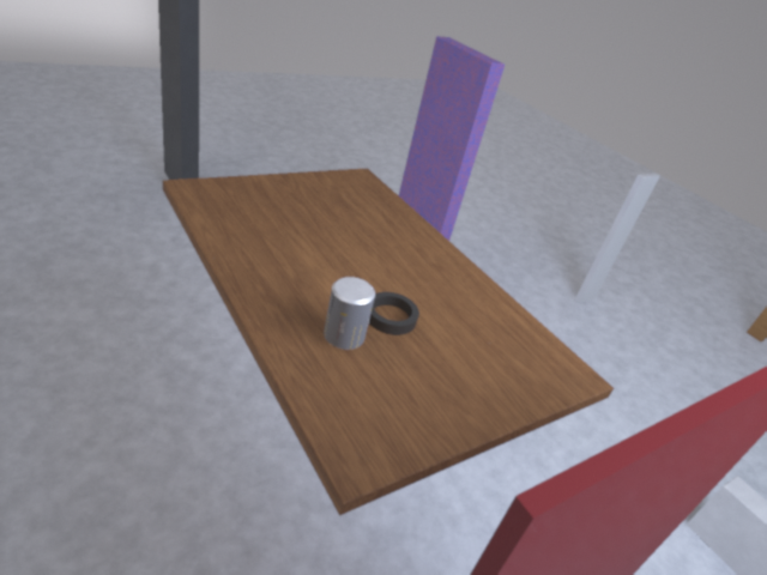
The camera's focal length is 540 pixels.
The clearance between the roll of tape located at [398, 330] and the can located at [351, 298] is 0.028 metres.
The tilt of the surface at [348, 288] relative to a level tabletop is 0 degrees.
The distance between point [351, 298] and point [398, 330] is 0.151 metres.
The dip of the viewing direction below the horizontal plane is 35 degrees.
